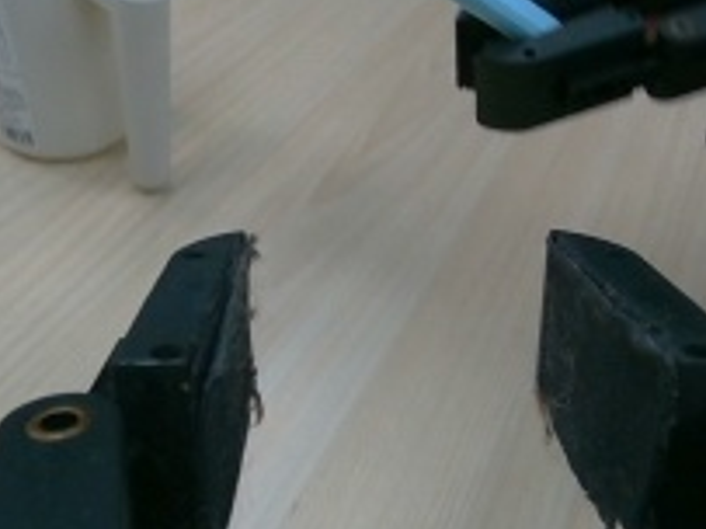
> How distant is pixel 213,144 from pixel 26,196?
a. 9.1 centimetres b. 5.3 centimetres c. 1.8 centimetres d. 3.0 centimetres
a.
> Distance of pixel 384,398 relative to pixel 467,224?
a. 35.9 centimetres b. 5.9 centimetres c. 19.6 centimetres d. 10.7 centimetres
d.
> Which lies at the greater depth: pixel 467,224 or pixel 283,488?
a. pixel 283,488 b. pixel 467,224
b.
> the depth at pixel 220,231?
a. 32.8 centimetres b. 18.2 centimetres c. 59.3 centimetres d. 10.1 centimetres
a.
